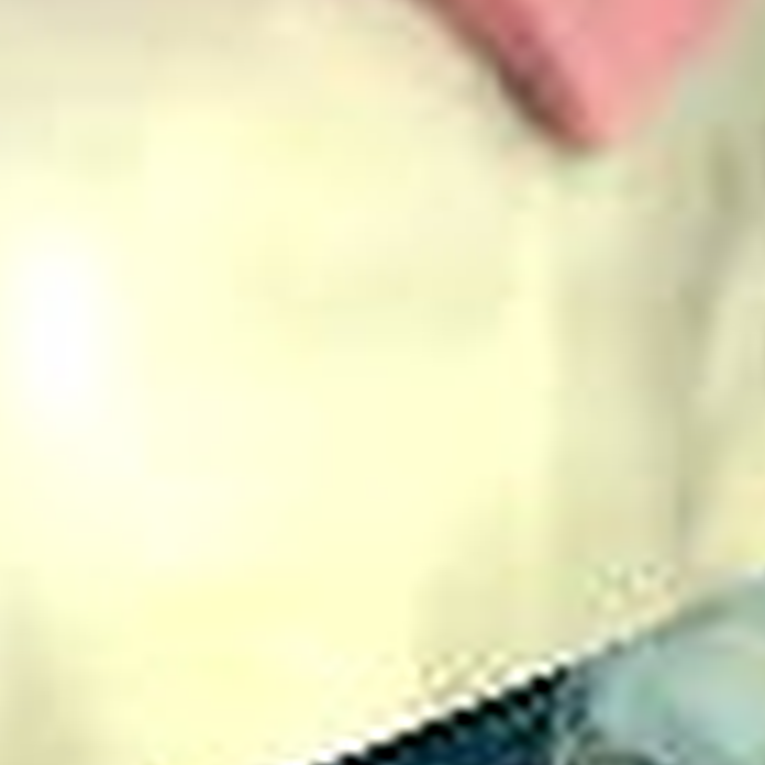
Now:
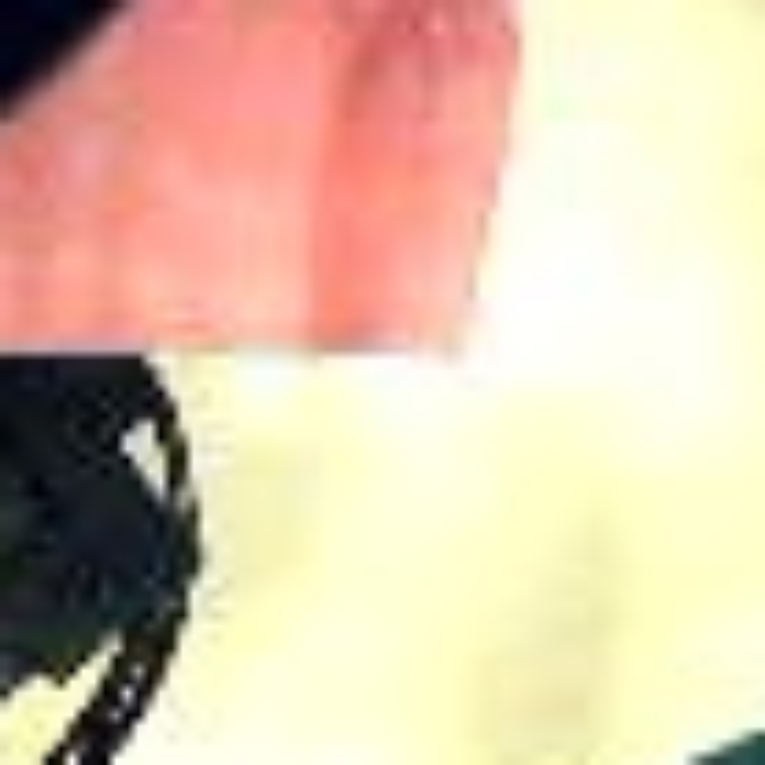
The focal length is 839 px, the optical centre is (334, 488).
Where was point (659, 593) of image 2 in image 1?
[150, 662]
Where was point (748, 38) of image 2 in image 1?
[193, 223]
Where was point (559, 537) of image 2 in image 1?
[43, 616]
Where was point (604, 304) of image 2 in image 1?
[60, 437]
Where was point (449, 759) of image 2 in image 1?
out of view
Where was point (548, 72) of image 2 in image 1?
[2, 264]
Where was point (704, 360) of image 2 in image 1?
[163, 477]
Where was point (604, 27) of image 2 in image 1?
[51, 226]
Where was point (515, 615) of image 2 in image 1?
[13, 677]
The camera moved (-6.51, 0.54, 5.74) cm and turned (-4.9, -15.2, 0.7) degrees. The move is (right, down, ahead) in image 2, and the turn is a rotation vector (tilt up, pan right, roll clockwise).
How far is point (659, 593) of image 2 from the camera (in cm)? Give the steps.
Same point in image 1: (150, 662)
Lens distortion: too large to triangulate
Depth ≈ 19.1 cm
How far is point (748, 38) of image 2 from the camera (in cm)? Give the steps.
Same point in image 1: (193, 223)
Lens distortion: too large to triangulate
Depth ≈ 14.5 cm
